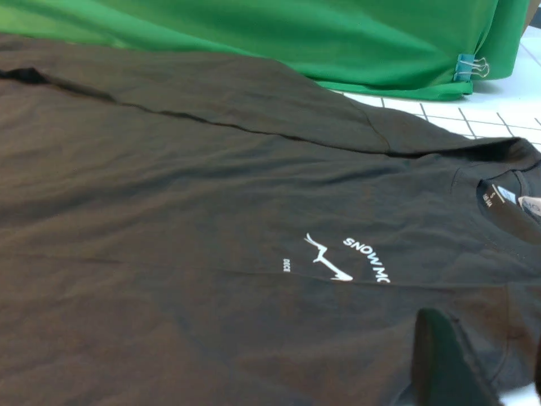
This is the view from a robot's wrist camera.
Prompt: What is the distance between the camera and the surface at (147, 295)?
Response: 31.6 centimetres.

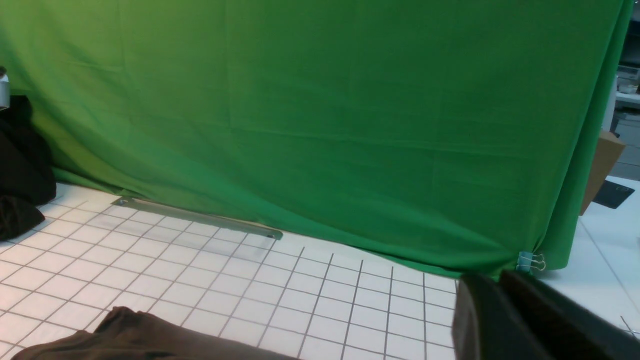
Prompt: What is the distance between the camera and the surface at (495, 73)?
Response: 59.5 centimetres.

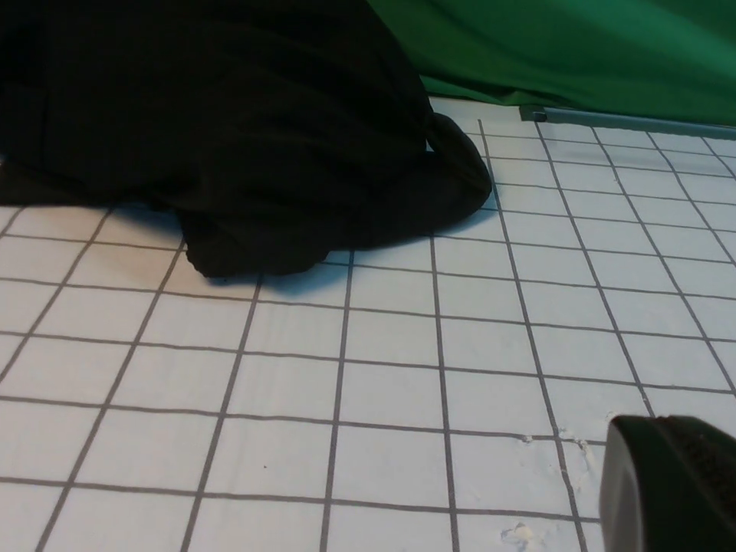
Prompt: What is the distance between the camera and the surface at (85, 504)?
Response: 25.6 centimetres.

